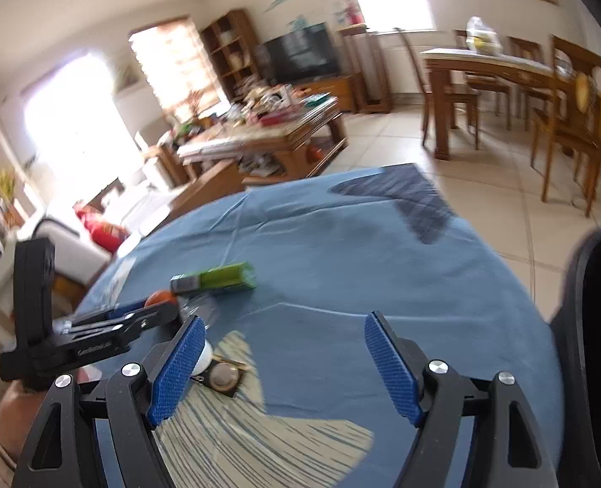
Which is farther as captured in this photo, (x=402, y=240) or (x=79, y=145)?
(x=79, y=145)

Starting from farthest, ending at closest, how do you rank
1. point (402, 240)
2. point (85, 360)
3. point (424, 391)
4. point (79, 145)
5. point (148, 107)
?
1. point (148, 107)
2. point (79, 145)
3. point (402, 240)
4. point (85, 360)
5. point (424, 391)

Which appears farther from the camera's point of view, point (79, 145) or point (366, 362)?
point (79, 145)

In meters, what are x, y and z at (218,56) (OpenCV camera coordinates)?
(-1.265, -3.055, 3.244)

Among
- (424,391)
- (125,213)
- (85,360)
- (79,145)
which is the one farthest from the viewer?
(79,145)

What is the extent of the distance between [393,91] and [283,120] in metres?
1.89

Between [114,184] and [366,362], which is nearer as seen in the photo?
[366,362]

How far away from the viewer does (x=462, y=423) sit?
0.10 m

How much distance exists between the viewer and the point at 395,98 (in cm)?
270.4

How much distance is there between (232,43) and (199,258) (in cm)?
417.5

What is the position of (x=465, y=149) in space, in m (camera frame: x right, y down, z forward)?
(1.281, -0.732, 1.605)

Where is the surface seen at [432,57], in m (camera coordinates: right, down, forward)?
(0.828, -1.139, 1.125)

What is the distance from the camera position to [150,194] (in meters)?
1.82

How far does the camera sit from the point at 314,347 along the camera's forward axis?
169mm

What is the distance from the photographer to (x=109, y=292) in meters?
0.30

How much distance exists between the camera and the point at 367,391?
13.6cm

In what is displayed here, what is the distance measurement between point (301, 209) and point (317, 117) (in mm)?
1716

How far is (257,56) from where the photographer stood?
305.5 centimetres

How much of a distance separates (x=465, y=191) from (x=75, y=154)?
383.4 cm

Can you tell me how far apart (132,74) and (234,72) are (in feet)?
5.36

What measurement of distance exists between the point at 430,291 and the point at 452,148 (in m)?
2.01

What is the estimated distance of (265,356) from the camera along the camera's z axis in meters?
0.17

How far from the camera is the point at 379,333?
0.319ft
